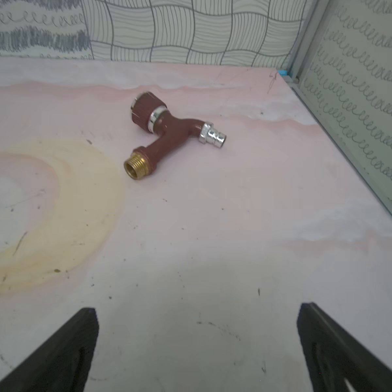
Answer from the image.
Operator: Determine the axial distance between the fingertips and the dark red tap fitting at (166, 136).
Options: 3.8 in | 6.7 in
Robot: 6.7 in
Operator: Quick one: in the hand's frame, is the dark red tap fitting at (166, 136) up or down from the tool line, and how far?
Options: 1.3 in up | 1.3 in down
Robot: 1.3 in up
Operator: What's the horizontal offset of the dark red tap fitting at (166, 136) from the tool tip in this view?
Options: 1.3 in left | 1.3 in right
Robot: 1.3 in left
